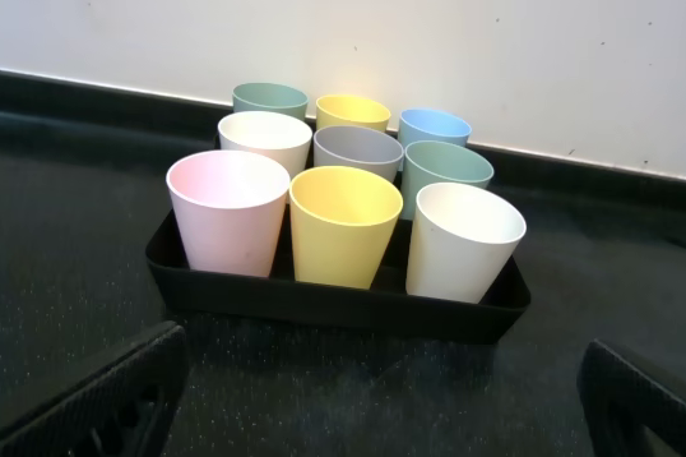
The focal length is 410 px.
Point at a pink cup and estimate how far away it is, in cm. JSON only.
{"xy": [227, 184], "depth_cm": 29.3}
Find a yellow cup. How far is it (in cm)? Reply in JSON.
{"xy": [347, 201], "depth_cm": 30.5}
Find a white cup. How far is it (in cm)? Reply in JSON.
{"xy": [466, 240], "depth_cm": 25.1}
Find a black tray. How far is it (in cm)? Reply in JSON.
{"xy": [276, 298], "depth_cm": 27.1}
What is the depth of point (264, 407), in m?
0.233
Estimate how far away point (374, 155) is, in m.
0.373
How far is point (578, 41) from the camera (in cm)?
44.2
